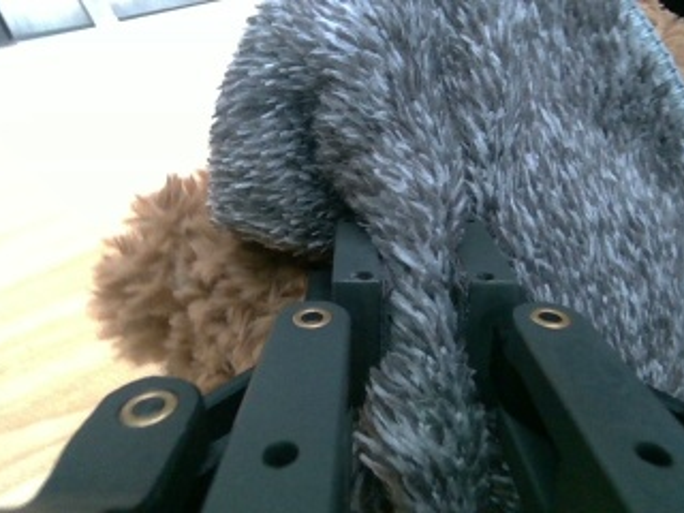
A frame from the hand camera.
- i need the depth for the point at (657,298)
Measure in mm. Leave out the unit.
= 113
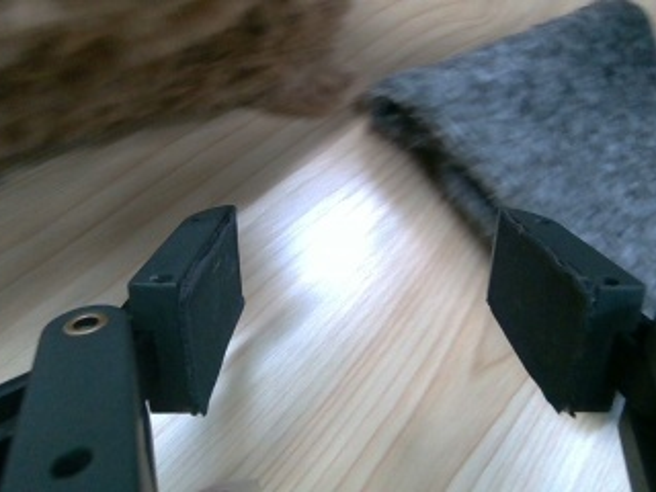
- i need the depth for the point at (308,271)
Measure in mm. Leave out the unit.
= 147
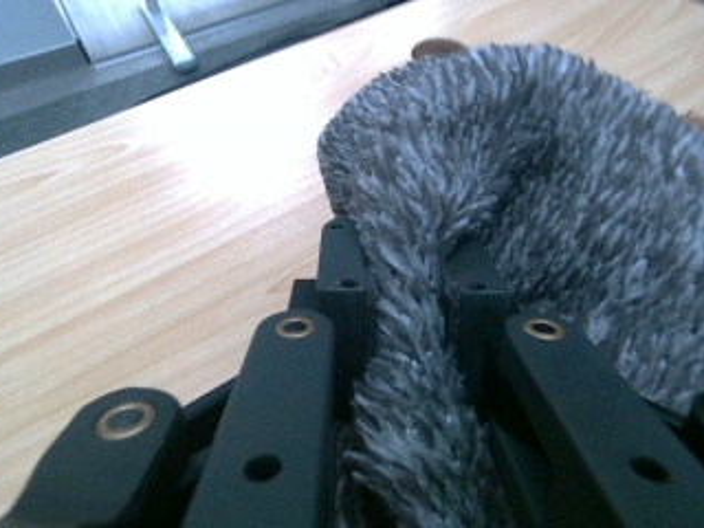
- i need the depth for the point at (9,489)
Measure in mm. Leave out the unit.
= 216
